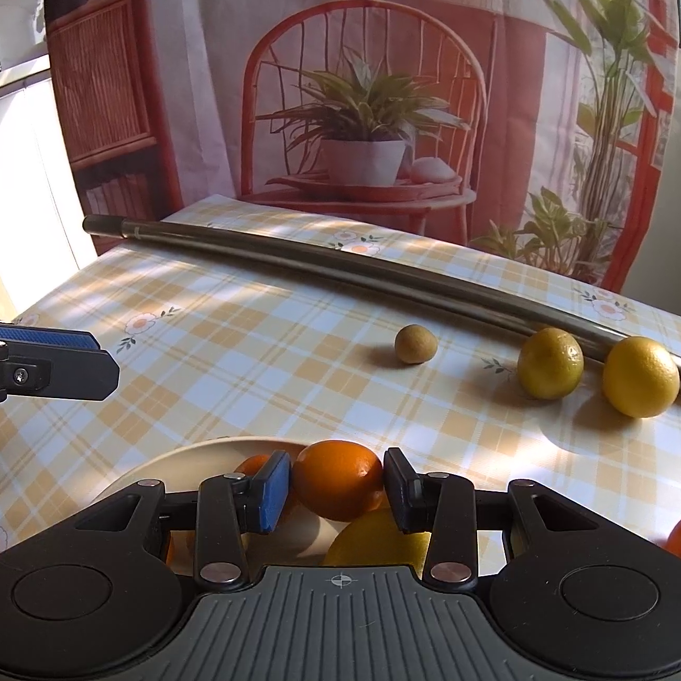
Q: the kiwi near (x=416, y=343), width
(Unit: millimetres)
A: approx. 31 millimetres
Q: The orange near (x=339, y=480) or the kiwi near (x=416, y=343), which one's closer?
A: the orange
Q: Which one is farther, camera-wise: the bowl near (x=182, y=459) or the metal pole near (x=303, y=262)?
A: the metal pole
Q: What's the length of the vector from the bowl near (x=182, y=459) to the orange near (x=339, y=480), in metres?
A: approx. 0.101 metres
